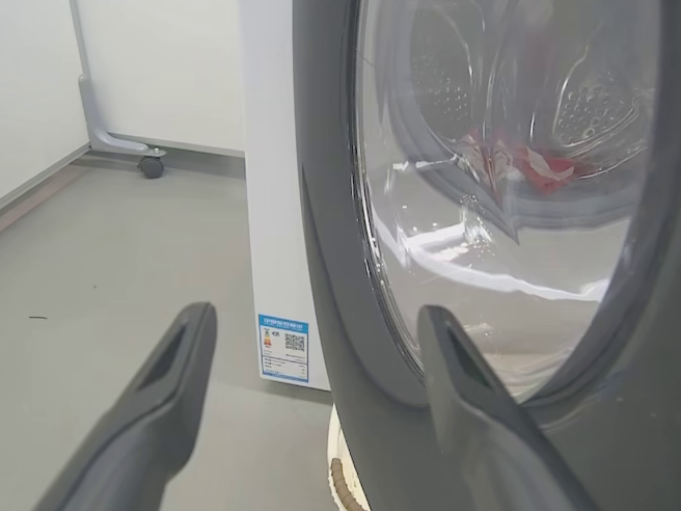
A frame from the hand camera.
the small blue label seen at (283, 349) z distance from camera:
60.6 centimeters
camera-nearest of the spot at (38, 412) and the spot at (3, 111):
The spot at (38, 412)
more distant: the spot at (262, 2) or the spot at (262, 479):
The spot at (262, 479)
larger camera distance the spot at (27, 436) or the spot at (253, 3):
The spot at (27, 436)
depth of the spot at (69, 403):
62.8 centimeters
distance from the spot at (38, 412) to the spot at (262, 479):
29.7 centimeters
